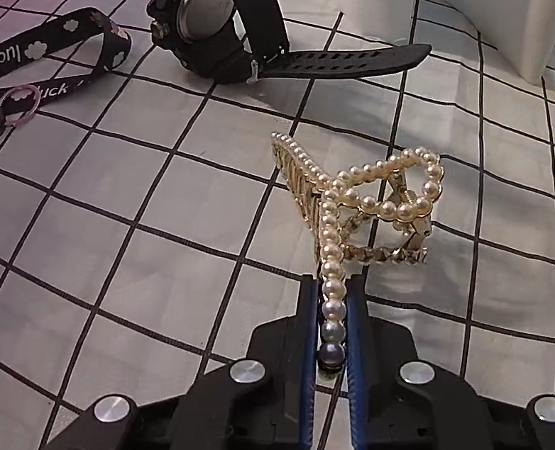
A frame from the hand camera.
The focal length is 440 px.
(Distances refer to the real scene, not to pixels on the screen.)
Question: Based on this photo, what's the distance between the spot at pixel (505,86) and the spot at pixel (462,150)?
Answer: 7.1 cm.

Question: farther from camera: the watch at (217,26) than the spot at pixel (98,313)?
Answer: Yes.

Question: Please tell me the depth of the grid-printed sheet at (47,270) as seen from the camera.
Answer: 16.2 cm.

